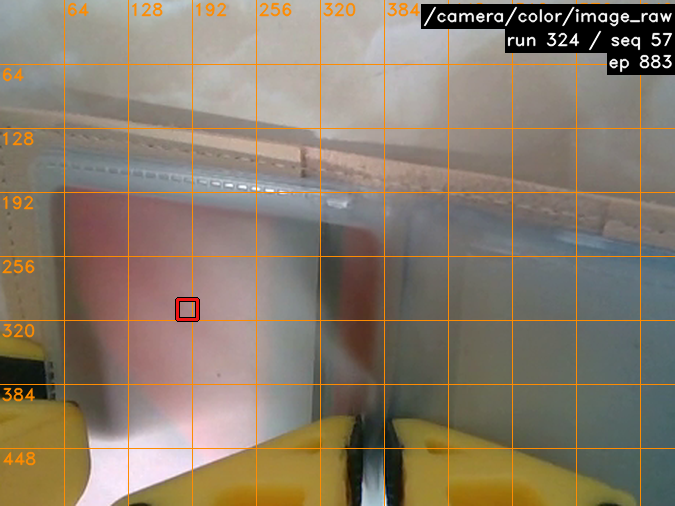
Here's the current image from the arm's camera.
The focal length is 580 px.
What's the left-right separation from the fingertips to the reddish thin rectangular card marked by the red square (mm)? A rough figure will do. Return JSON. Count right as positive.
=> {"right_mm": -31}
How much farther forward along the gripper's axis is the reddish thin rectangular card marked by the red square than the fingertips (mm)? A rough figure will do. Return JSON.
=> {"answer_mm": 9}
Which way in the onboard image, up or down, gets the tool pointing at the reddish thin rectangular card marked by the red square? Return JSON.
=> {"answer": "up"}
